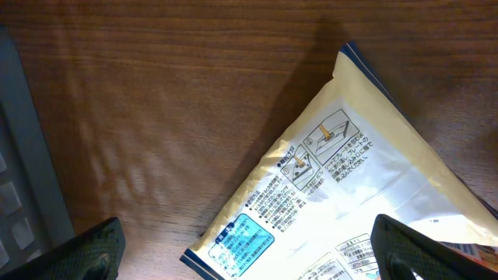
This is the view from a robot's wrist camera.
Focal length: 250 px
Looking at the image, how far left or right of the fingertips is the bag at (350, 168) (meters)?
0.055 m right

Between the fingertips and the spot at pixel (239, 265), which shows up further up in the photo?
the fingertips

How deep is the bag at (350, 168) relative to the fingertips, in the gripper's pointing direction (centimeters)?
4.4 cm

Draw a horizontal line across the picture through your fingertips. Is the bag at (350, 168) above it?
yes

